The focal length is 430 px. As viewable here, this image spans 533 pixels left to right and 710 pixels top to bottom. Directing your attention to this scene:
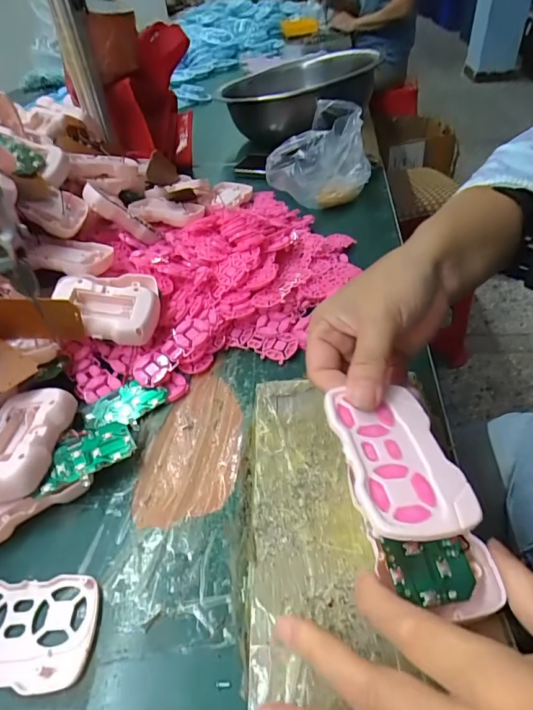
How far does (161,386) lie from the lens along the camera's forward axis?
360 millimetres

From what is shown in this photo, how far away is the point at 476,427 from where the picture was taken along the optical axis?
0.484 metres

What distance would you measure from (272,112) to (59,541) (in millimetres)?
684

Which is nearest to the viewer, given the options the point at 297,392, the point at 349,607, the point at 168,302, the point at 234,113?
the point at 349,607

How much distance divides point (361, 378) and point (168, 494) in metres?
0.156

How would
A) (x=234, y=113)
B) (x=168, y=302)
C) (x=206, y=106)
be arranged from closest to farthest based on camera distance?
1. (x=168, y=302)
2. (x=234, y=113)
3. (x=206, y=106)

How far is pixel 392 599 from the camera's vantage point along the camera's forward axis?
0.182m

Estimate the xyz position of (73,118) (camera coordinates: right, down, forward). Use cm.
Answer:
(-24.7, -30.3, 54.9)

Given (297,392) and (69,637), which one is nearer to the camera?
(69,637)

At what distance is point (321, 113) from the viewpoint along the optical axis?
61.6 cm

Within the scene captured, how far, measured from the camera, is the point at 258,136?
78.0cm

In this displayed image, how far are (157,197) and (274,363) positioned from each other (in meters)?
0.308

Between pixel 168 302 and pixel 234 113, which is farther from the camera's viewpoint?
pixel 234 113

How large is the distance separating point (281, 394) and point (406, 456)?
4.80 inches

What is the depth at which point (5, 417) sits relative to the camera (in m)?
0.315

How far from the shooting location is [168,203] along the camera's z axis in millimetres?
542

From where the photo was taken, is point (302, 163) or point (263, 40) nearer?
point (302, 163)

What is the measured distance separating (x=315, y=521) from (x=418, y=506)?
0.235 feet

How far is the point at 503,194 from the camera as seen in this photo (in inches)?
12.14

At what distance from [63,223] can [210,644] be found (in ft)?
1.238

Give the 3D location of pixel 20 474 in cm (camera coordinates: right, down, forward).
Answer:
(-15.5, 7.5, 27.0)

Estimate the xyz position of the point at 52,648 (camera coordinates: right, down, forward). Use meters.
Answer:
(-0.114, 0.156, 0.228)

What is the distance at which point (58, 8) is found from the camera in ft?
1.604
